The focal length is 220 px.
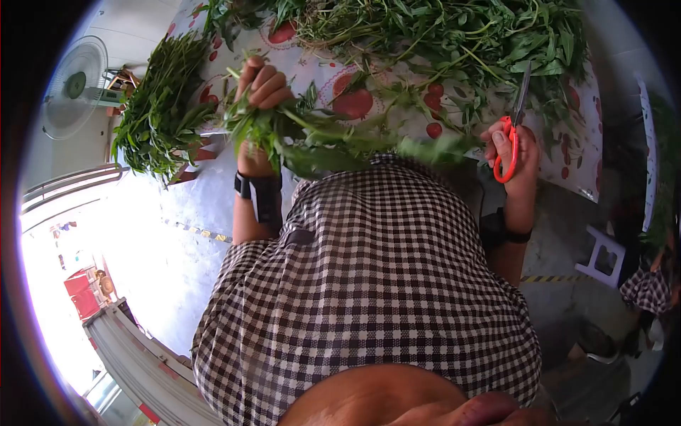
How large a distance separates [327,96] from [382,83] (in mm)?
88

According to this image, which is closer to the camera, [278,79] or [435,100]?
[278,79]

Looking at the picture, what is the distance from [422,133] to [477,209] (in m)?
0.261

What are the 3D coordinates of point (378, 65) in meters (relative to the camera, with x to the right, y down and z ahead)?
(0.032, -0.240, 0.284)

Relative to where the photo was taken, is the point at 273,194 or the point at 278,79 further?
the point at 273,194

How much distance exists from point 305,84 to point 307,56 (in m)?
0.053

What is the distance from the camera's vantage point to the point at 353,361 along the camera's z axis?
0.130 m

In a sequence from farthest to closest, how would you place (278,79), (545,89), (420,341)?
(545,89) → (278,79) → (420,341)

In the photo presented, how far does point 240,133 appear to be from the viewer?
0.698 ft

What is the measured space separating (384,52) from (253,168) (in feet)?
0.889

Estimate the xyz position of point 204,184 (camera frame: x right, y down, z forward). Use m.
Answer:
(-1.100, -0.234, 1.267)

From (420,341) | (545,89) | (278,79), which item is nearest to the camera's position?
(420,341)

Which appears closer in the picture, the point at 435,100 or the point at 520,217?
the point at 520,217

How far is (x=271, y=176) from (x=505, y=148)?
0.314 m

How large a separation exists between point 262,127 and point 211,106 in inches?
9.16

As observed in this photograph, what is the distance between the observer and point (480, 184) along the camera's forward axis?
0.520m

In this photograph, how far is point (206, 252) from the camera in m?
1.420

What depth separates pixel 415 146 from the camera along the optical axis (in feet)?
0.833

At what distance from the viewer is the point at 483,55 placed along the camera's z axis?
0.241 m

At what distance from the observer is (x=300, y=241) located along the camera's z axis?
0.797 ft

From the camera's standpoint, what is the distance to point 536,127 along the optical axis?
0.908ft

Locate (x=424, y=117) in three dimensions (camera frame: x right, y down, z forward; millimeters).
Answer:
(101, -154, 299)

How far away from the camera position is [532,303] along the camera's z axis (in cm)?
145.4
